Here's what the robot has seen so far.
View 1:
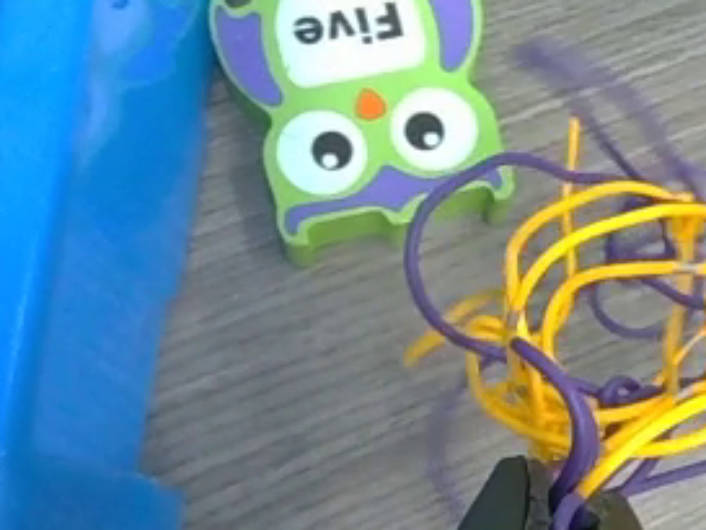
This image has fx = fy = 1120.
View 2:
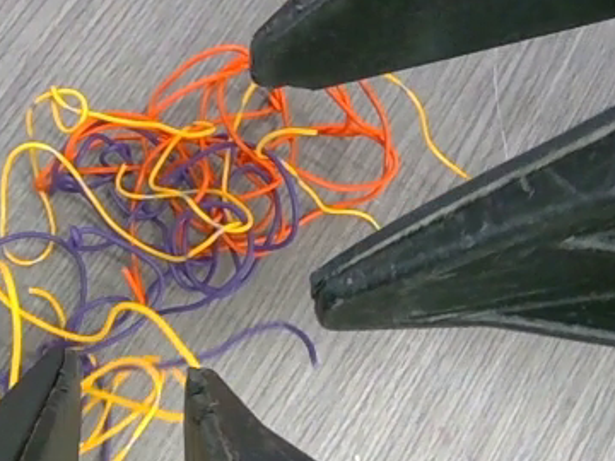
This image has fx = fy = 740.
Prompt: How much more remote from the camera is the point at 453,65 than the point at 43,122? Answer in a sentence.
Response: The difference in camera distance, the point at 453,65 minus the point at 43,122, is 5.8 cm.

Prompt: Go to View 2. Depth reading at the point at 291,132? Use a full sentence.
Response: The distance between the camera and the point at 291,132 comes out to 27.8 cm.

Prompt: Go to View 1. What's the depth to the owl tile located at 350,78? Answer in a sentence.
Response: The owl tile located at 350,78 appears at a camera distance of 23.6 cm.

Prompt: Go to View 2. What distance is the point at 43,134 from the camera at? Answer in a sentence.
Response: Along the camera's viewing axis, the point at 43,134 is 25.2 cm out.

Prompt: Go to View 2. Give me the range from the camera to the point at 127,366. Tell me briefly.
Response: The depth of the point at 127,366 is 24.2 cm.

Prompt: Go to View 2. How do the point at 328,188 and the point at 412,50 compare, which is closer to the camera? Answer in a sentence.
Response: Depth-wise, of the point at 328,188 and the point at 412,50, the nearer is the point at 412,50.

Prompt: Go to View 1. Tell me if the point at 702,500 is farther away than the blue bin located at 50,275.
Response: yes

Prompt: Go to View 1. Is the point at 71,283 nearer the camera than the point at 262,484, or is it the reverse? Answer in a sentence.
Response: Comparing how far the point at 71,283 and the point at 262,484 are from the camera, the nearer is the point at 71,283.

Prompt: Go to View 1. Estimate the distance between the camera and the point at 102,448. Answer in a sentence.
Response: The point at 102,448 appears at a camera distance of 20.0 cm.

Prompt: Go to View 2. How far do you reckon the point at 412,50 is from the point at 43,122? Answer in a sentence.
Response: The distance from the point at 412,50 to the point at 43,122 is 14.8 cm.

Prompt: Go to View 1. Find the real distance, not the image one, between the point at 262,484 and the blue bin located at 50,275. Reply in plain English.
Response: Straight-line distance, the point at 262,484 to the blue bin located at 50,275: 11.0 cm.

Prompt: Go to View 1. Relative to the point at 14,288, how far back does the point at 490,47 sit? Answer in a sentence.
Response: The camera's distance to the point at 490,47 is greater than its distance to the point at 14,288 by 12.5 cm.

